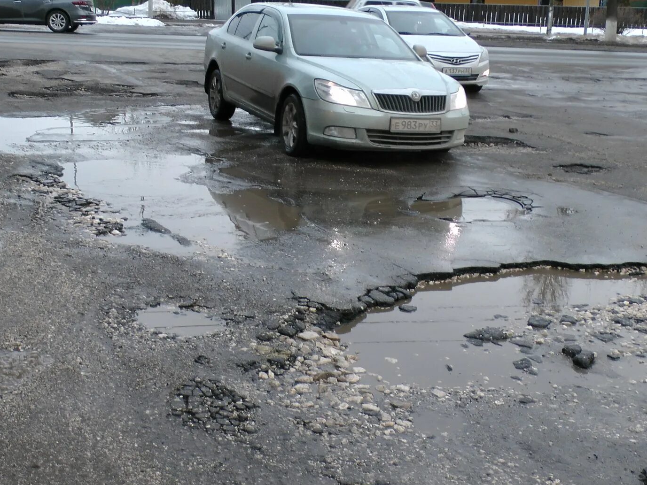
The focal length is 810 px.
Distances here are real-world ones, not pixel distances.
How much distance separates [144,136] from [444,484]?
7.39 m

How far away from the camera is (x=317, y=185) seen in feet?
25.4

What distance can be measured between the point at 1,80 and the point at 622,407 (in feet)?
41.5

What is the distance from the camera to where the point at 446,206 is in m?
7.14

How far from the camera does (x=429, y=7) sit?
1777 cm

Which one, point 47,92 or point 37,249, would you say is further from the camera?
point 47,92

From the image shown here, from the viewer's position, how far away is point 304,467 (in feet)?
10.3

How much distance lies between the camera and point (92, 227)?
600 cm

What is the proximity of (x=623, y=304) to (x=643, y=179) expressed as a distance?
4046 mm

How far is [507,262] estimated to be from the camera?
5.66m

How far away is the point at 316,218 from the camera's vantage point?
21.6ft

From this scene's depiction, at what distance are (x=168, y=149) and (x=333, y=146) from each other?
74.3 inches

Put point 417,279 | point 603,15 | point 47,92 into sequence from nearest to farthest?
point 417,279 < point 47,92 < point 603,15

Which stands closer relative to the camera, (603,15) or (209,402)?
(209,402)

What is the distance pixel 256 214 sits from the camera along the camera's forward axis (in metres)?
6.61

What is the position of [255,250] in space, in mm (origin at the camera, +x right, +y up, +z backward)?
(-476, -56, -5669)

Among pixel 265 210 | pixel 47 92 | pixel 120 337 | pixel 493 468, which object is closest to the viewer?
pixel 493 468

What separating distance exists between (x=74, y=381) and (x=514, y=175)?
228 inches

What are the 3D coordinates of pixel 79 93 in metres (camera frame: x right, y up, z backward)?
(-3.85, 2.35, -12.78)

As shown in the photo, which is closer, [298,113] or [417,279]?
[417,279]

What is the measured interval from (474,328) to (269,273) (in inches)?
54.4

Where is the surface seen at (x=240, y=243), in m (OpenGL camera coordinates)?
(-0.59, -0.01, -5.81)

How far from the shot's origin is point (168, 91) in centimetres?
1361
